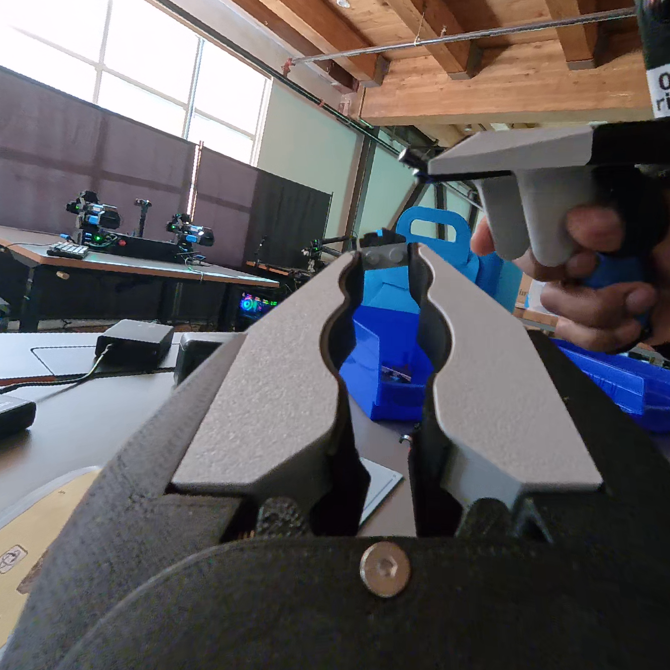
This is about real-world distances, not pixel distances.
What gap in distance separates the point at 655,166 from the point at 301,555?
0.216 metres

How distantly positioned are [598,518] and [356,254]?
0.093 m

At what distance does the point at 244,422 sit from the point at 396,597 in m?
0.039

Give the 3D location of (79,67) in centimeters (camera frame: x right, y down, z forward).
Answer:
(-199.3, -214.9, 328.4)

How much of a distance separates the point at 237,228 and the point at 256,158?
832 millimetres

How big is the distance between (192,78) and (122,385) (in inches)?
172.97

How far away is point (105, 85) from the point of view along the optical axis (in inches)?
135.69

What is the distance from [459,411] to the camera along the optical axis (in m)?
0.075

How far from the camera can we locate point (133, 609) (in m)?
0.054

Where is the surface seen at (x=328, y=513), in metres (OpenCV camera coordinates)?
(-0.001, 0.112, 0.275)

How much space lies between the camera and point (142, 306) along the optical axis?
12.569 ft

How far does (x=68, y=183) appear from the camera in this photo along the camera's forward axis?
3240 mm

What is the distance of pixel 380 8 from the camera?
3.653m

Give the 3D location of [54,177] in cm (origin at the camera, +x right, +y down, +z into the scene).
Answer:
(-203.0, -119.2, 316.6)

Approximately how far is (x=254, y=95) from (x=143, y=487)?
5.121 meters

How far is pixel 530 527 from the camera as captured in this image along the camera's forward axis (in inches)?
2.39

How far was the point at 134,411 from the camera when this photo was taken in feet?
1.380

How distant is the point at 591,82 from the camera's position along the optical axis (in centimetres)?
318.5
